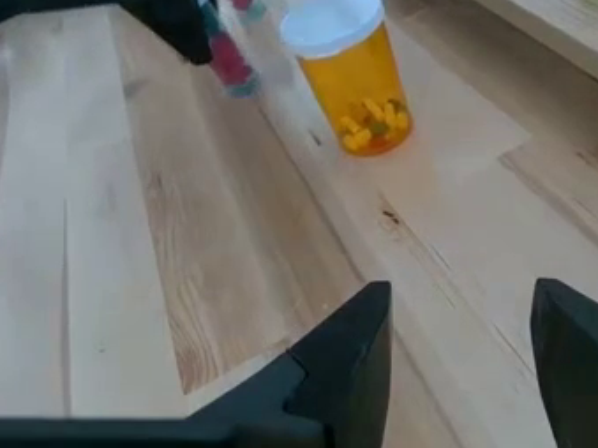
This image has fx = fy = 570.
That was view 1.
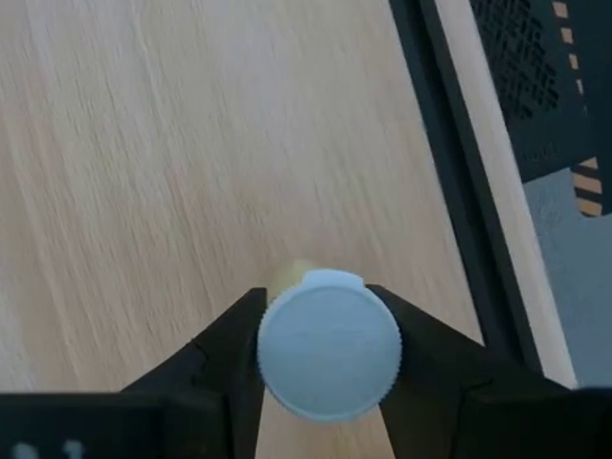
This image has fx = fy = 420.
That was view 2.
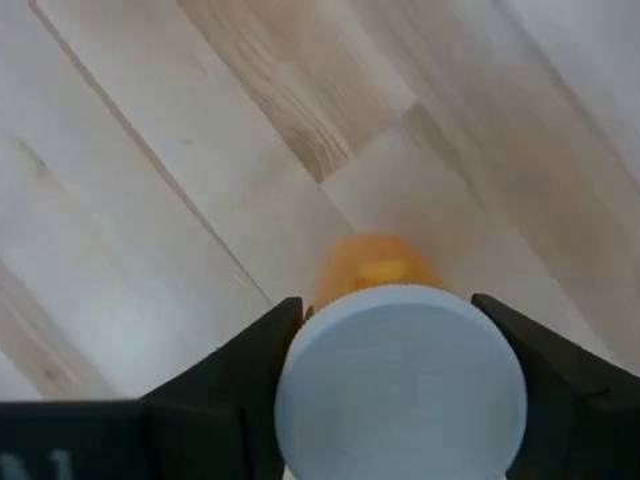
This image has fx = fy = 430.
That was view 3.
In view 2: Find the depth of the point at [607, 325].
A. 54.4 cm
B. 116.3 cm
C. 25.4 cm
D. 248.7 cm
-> B
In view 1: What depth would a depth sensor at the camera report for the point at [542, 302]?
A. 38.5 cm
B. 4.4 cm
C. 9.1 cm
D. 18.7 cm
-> C
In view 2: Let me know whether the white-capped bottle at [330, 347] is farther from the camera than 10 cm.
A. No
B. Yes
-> A
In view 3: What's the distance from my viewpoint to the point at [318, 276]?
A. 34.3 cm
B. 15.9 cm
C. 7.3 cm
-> B
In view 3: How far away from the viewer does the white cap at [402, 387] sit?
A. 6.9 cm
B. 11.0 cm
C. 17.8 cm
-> A
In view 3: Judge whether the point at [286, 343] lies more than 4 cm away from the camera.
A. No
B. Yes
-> B
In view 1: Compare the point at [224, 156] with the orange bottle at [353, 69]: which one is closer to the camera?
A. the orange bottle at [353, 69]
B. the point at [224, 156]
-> A
